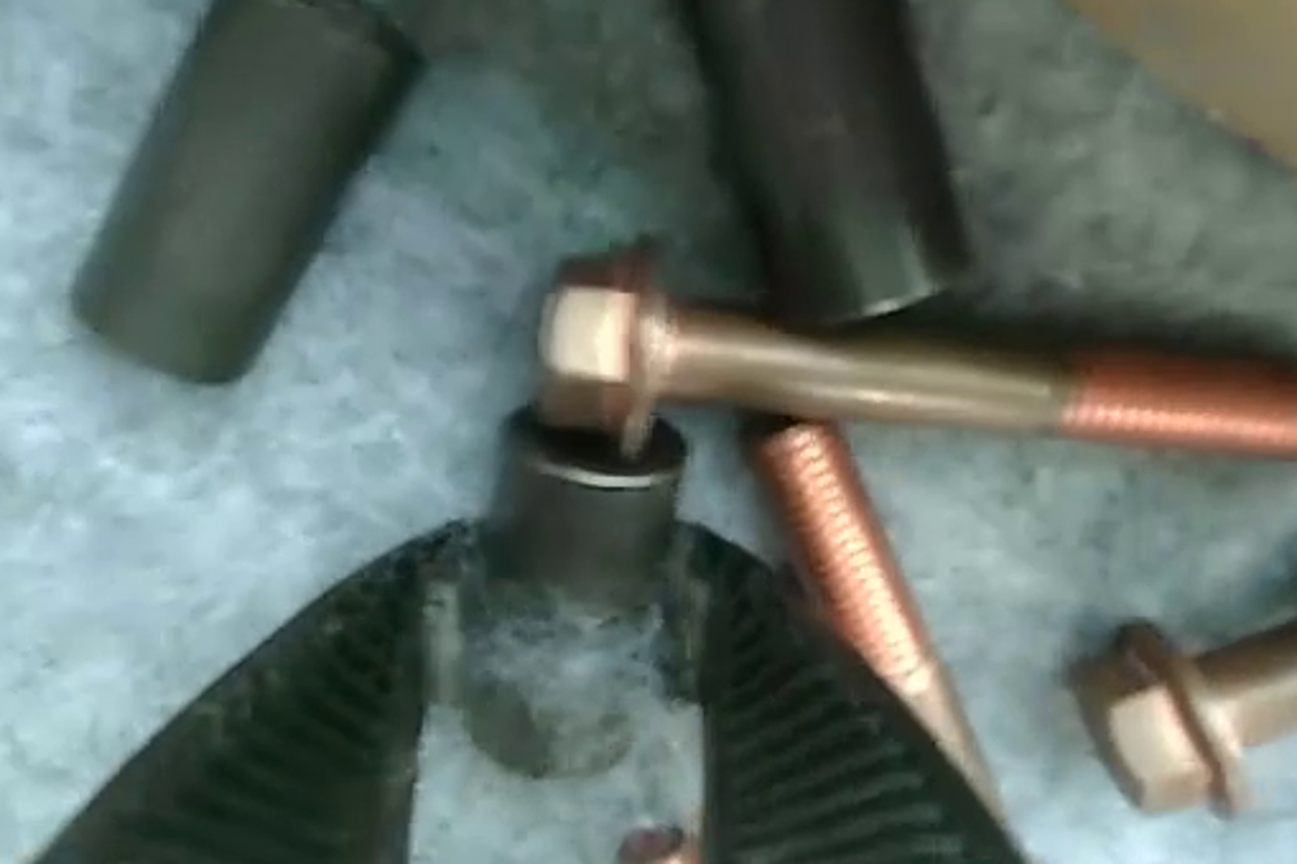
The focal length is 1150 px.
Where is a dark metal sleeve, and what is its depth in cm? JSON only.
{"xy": [294, 77], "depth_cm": 8.9}
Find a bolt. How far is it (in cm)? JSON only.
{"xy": [1175, 717], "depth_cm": 10.9}
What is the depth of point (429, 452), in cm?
11.5
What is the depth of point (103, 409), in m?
0.11
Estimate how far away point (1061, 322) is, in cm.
10.8
